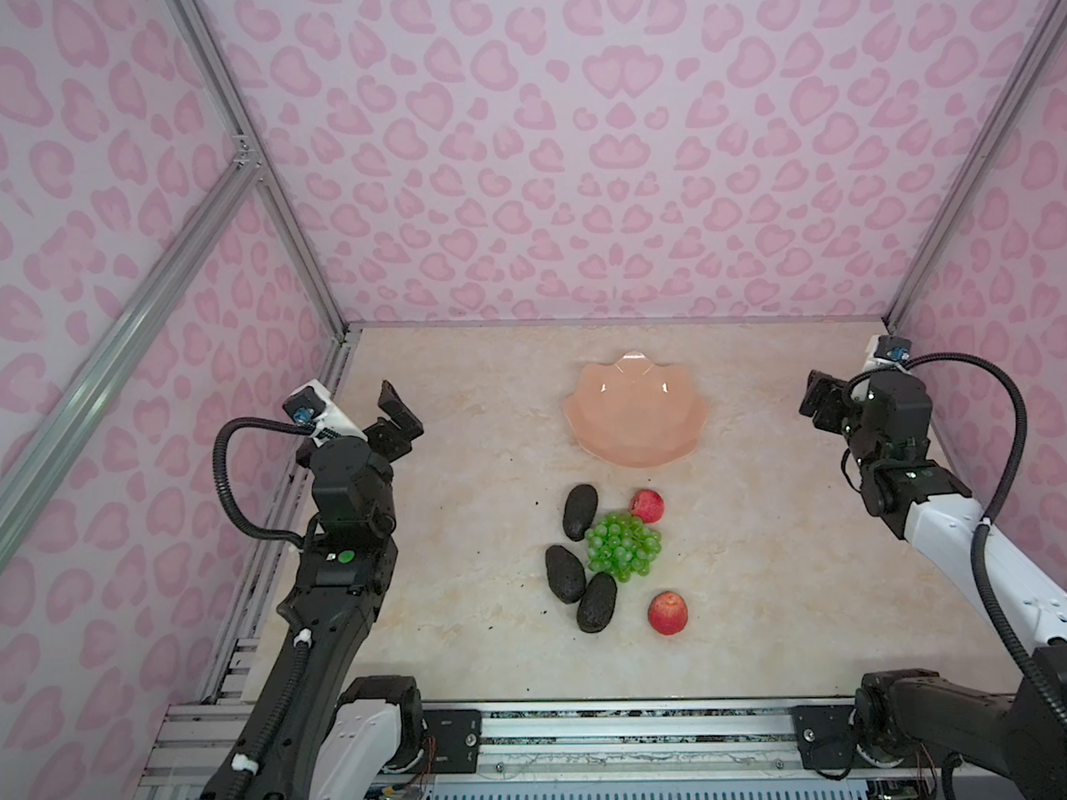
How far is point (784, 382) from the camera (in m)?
1.14
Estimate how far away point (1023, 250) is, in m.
0.92
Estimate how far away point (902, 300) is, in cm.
120.6
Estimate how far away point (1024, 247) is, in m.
0.92
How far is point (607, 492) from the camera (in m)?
0.98
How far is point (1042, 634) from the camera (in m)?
0.44
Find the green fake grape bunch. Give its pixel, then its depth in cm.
(619, 545), 86.0 cm
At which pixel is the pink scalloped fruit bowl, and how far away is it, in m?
(633, 410), 1.053 m
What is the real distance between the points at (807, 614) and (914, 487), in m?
0.35
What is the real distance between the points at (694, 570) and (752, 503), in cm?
15.9
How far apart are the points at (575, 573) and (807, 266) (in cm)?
75.1
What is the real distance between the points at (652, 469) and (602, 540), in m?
0.19
